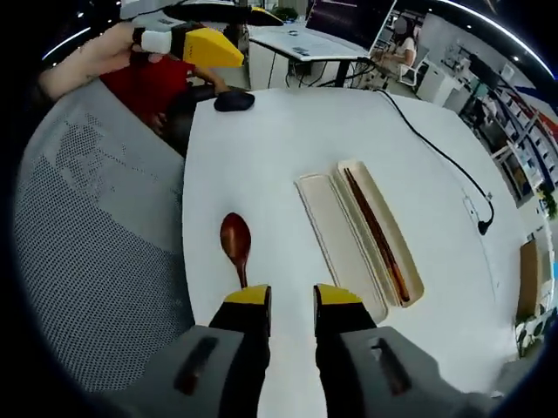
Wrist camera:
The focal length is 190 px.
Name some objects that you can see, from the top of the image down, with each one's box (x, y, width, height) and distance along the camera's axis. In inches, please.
black computer mouse: [214, 91, 41, 21], 14.3 in
brown wooden spoon: [220, 212, 31, 76], 8.9 in

